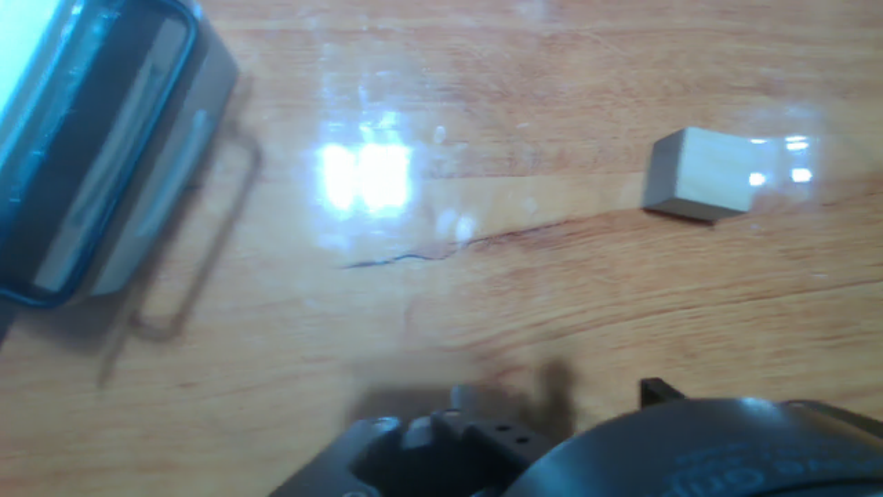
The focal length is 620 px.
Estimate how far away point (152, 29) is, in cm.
26.5
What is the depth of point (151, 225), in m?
0.382
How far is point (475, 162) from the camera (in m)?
0.431
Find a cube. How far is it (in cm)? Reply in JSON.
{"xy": [704, 160], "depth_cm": 39.9}
